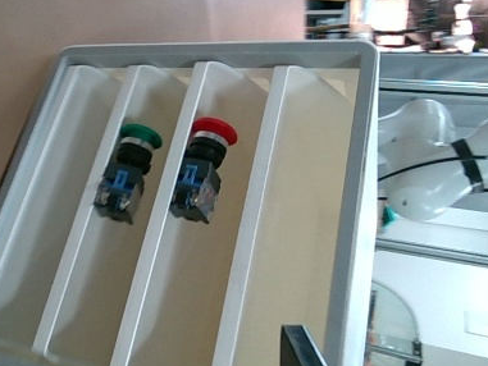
What left-right and up-down translation of the end effector aligns it with the button at (206, 168), leaving depth alone?
A) 1.5 inches to the left, 1.3 inches up B) 1.5 inches to the right, 1.3 inches up C) 1.5 inches to the left, 1.3 inches down D) 1.5 inches to the right, 1.3 inches down
Answer:
B
Ignoring left-right and up-down, how far ahead of the fingers along the tool axis is the button at (206, 168)?
A) 5.3 inches B) 8.3 inches C) 13.0 inches D) 3.4 inches
Answer:
B
